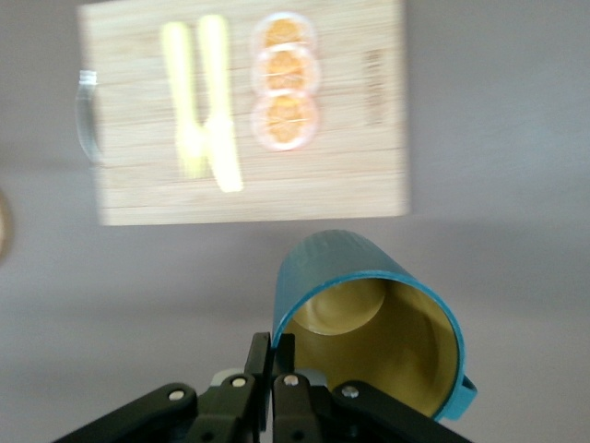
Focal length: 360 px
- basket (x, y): Not in the image.
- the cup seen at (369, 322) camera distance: 9.1 inches.
